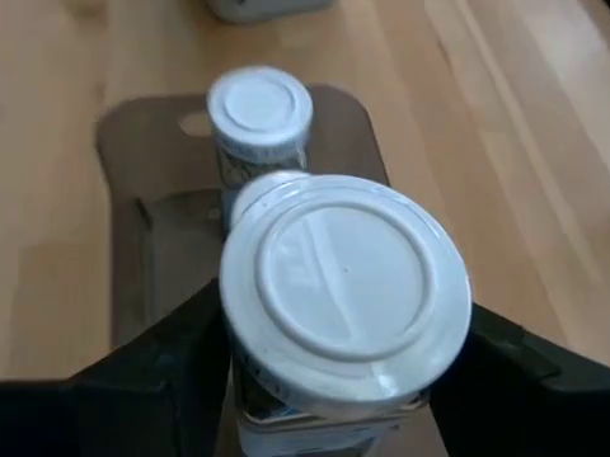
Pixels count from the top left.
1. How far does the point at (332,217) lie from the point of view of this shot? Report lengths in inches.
3.1 inches
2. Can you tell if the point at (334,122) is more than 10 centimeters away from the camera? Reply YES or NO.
YES
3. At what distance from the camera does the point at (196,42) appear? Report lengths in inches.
13.3 inches
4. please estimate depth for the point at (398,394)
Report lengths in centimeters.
6.4 centimeters
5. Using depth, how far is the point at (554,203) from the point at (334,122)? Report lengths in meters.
0.187 meters
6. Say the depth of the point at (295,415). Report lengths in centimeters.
7.9 centimeters
